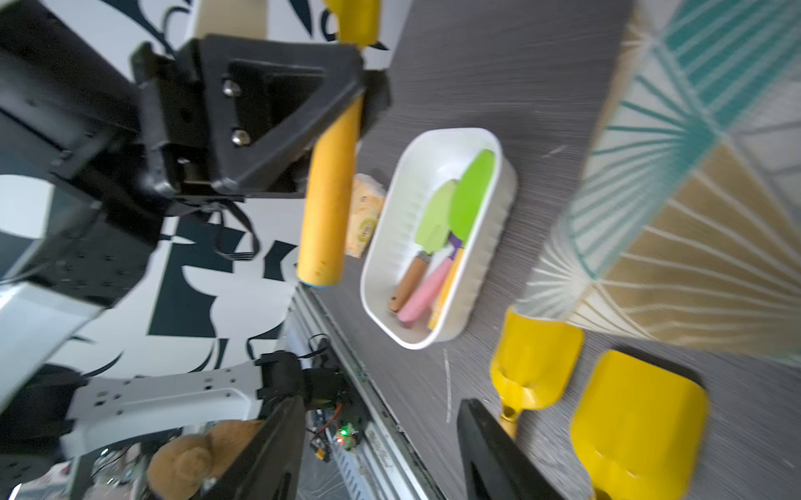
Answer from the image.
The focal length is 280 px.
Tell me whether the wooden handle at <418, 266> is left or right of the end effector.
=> The answer is right.
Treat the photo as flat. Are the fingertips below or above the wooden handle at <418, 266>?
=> The fingertips appear below the wooden handle at <418, 266> in the photo.
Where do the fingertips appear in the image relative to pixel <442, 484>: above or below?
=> The fingertips appear above pixel <442, 484> in the image.
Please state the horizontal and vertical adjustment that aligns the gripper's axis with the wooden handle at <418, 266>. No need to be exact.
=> Move the gripper 4 cm right and 11 cm down.
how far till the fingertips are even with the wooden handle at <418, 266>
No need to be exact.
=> About 29 cm, forward only.
